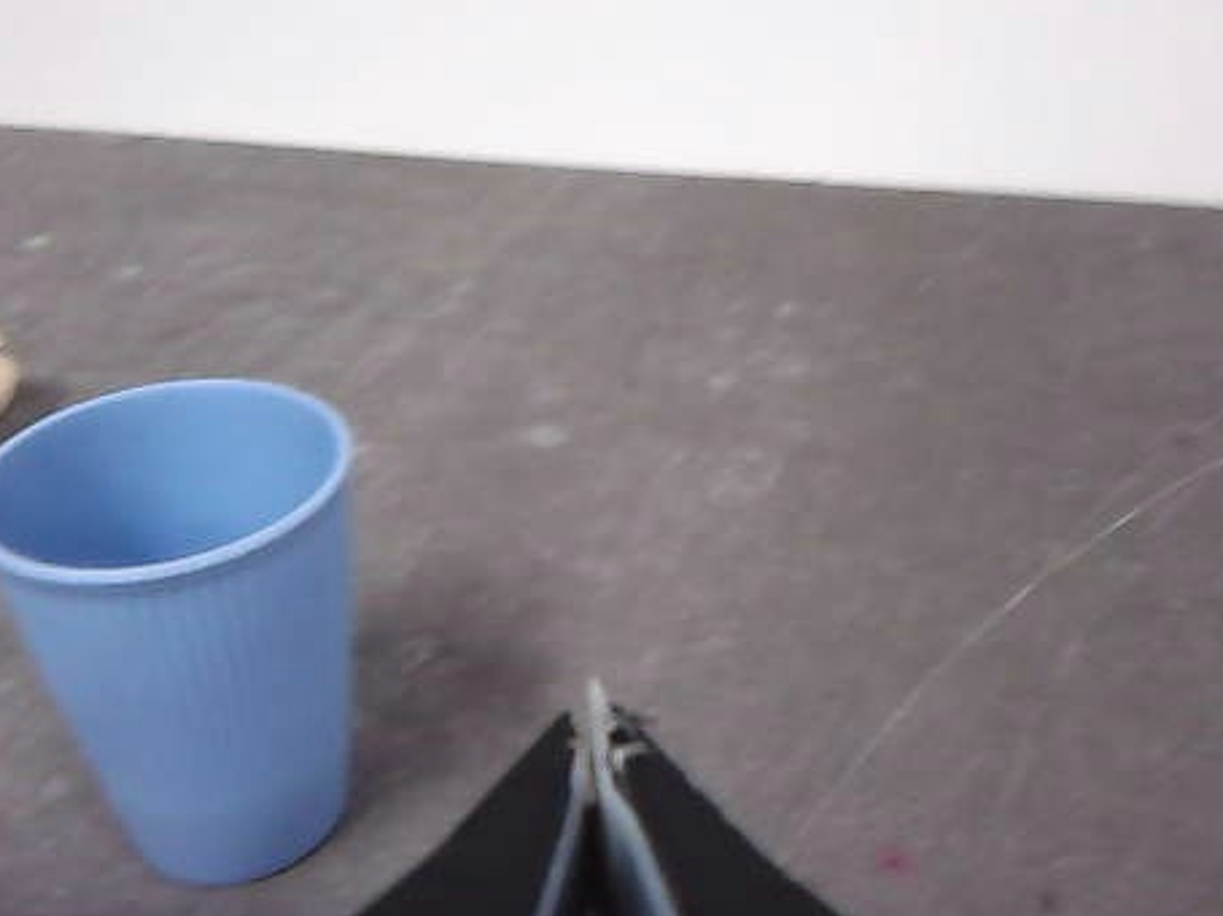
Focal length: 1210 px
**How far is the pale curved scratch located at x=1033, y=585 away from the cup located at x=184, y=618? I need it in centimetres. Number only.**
27.5

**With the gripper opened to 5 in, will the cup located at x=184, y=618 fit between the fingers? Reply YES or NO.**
YES

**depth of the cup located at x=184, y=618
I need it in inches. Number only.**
10.0

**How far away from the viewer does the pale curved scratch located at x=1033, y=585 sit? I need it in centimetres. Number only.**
40.4

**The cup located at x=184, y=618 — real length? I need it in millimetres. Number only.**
122

